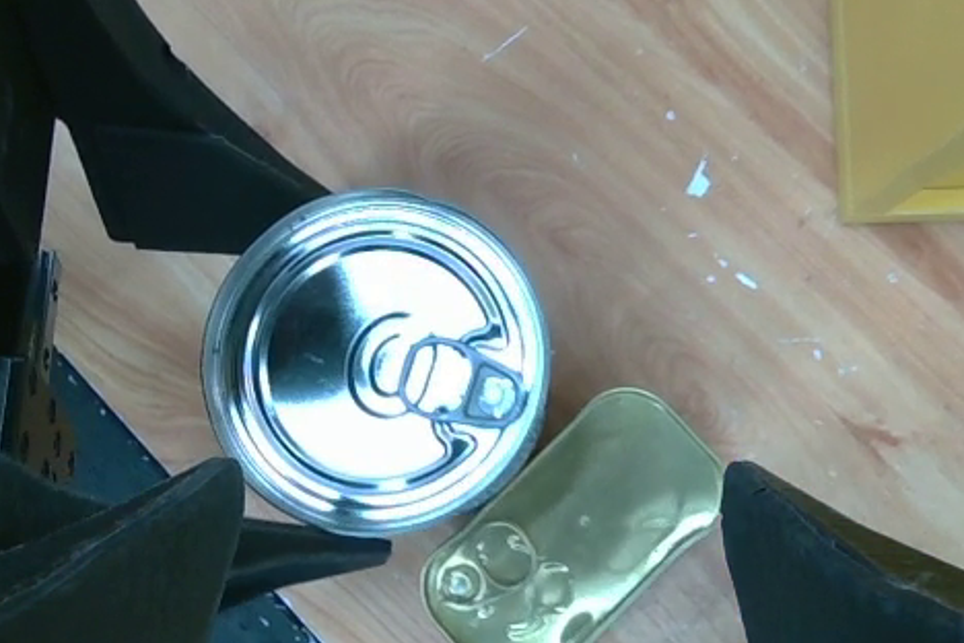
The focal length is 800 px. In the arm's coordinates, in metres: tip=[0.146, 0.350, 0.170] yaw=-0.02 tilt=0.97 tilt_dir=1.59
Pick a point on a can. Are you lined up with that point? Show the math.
Can: at (380, 353)
Where the gripper would land if lowered straight down: (496, 479)
Error right in the picture ≈ -0.029 m
Error up in the picture ≈ 0.030 m
Picture right, in the arm's axes = (cos(yaw), sin(yaw)) = (cos(-0.02), sin(-0.02)) = (1.000, -0.020)
Picture up, in the arm's axes = (-sin(yaw), cos(yaw)) = (0.020, 1.000)
Move = error right × picture right + error up × picture up = -0.029 × (1.000, -0.020) + 0.030 × (0.020, 1.000) = (-0.028, 0.031) m
Target = tip + move = (0.146, 0.350) + (-0.028, 0.031) = (0.118, 0.381) m
Length of the move = √((-0.028)² + 0.031²) = 0.042 m
Lined up (within 0.02 m)? 0.042 ≥ 0.02, so no
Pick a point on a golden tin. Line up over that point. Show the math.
Golden tin: at (623, 491)
Where the gripper would land if lowered straight down: (496, 479)
Error right in the picture ≈ 0.035 m
Error up in the picture ≈ -0.005 m
Picture right, in the arm's axes = (cos(yaw), sin(yaw)) = (cos(-0.02), sin(-0.02)) = (1.000, -0.020)
Picture up, in the arm's axes = (-sin(yaw), cos(yaw)) = (0.020, 1.000)
Move = error right × picture right + error up × picture up = 0.035 × (1.000, -0.020) + (-0.005) × (0.020, 1.000) = (0.035, -0.006) m
Target = tip + move = (0.146, 0.350) + (0.035, -0.006) = (0.181, 0.344) m
Length of the move = √(0.035² + (-0.006)²) = 0.036 m
Lined up before the move (within 0.02 m)? 0.036 ≥ 0.02, so no
